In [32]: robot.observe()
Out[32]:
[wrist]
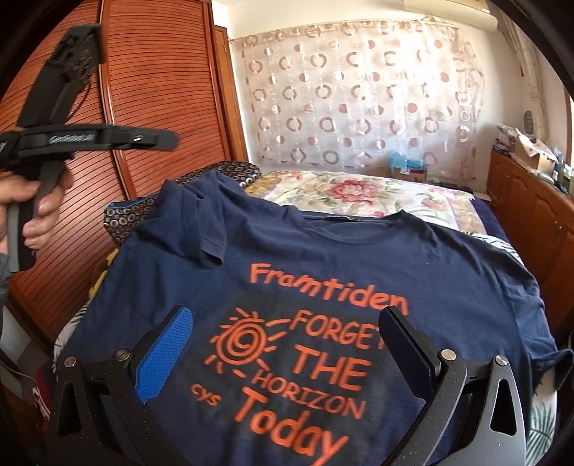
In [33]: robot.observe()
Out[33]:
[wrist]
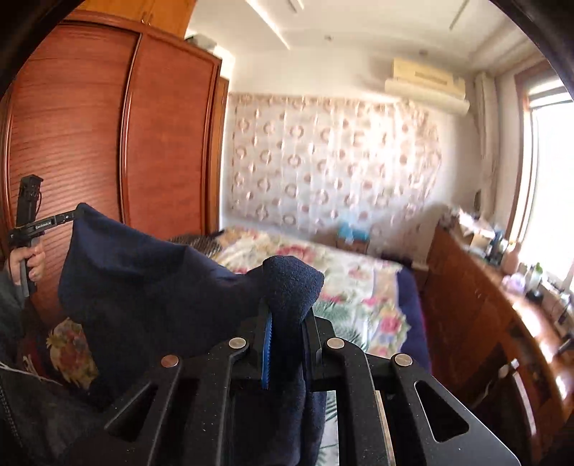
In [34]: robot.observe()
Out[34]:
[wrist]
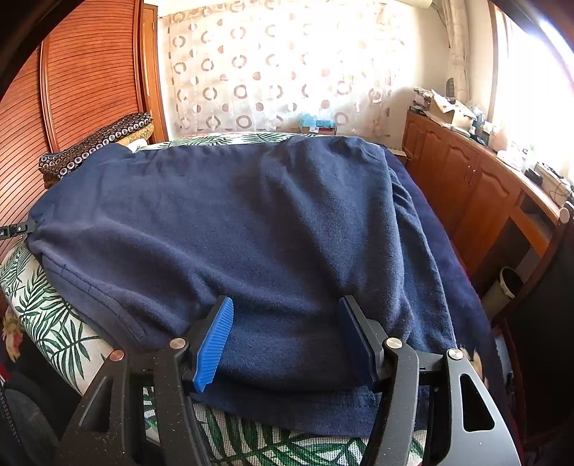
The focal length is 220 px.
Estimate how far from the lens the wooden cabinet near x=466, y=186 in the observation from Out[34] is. Around 0.96 m
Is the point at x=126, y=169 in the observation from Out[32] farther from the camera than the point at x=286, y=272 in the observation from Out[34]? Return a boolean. True
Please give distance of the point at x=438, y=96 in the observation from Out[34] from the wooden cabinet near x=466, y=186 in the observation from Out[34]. Around 0.83 m
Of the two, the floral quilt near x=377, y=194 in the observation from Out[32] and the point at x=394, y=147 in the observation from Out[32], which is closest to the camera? The floral quilt near x=377, y=194 in the observation from Out[32]
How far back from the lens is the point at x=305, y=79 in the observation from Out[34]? Around 1.57 m
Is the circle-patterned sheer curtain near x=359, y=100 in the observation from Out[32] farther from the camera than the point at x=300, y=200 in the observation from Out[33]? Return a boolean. False
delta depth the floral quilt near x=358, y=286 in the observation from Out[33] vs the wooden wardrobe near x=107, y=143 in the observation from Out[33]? Around 0.53 m
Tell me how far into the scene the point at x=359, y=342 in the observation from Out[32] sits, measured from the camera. Around 0.19 m
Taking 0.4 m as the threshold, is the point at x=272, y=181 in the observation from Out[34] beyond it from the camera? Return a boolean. False
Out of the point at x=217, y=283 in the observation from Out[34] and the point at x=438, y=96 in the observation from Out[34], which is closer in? The point at x=217, y=283 in the observation from Out[34]
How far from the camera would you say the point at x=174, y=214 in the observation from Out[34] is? Around 0.19 m
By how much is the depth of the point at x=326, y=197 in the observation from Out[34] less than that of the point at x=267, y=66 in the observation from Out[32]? 1.40 m
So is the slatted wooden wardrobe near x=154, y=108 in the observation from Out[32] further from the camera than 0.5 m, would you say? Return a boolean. True
